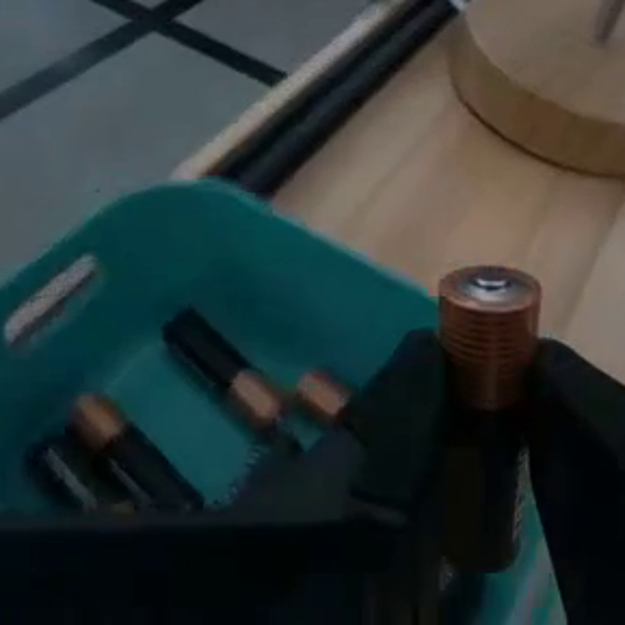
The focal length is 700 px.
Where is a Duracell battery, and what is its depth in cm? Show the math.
Pixel: (489, 297)
Endpoints: (489, 267), (489, 572)
Size in pixels = 572 - 267 = 305 px
Physical size: about 4.4 cm
Distance = focal length * physical size / size in pixels = 700 * 4.4 / 305 = 10.1 cm
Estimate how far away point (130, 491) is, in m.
0.194
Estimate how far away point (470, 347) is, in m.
0.093
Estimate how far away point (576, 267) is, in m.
0.296
